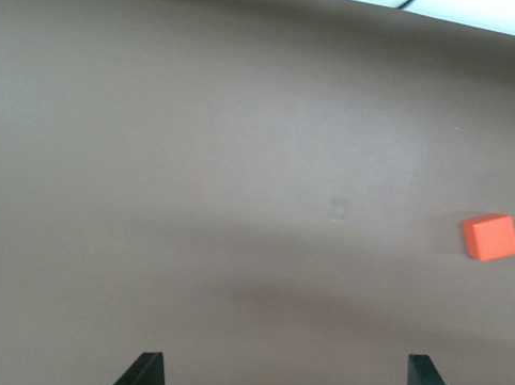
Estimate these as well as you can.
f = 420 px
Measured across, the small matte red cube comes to 0.061m.
